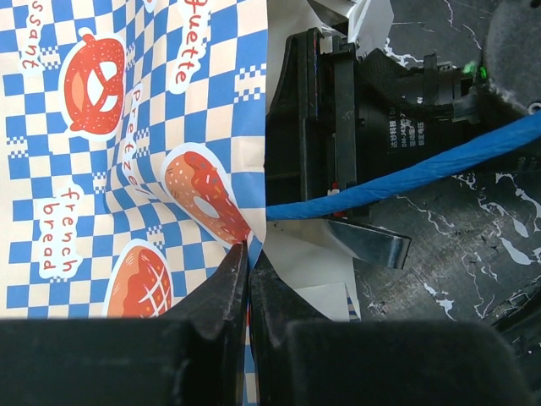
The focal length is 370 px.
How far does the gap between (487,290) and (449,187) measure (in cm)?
8.2

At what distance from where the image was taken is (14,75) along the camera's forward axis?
8.35 inches

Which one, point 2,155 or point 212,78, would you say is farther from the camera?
point 2,155

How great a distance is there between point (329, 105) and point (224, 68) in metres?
0.08

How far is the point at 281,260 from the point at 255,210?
17.8cm

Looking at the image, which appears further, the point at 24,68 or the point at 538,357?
the point at 538,357

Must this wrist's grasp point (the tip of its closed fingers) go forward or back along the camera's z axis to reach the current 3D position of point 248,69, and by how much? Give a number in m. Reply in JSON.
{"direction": "back", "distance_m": 0.028}

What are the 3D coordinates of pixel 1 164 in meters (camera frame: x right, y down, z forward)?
(-0.164, -0.024, 0.214)

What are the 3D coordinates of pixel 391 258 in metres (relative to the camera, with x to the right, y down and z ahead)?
(0.071, 0.032, 0.216)

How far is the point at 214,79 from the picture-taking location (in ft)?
0.42

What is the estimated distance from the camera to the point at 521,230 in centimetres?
27.8

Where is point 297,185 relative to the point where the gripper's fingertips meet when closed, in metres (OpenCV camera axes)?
(0.023, -0.030, 0.051)

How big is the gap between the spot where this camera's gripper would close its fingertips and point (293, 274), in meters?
0.15

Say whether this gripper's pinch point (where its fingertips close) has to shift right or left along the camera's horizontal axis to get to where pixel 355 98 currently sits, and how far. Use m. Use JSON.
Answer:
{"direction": "right", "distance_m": 0.051}

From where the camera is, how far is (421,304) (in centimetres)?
28.4

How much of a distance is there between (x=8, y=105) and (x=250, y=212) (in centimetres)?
18.6

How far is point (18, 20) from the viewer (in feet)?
0.69

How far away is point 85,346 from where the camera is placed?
0.103 feet

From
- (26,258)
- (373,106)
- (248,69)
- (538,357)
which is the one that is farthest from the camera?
(538,357)

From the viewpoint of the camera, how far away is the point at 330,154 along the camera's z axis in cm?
19.7

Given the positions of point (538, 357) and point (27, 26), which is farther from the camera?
point (538, 357)

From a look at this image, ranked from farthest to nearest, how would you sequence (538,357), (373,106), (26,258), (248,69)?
(538,357), (26,258), (373,106), (248,69)

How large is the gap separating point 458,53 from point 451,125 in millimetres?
159

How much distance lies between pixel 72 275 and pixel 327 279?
0.601 feet

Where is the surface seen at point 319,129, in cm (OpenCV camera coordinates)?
(2.5, -3.8, 19.1)

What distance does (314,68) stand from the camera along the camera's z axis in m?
0.18

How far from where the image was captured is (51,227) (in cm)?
21.3
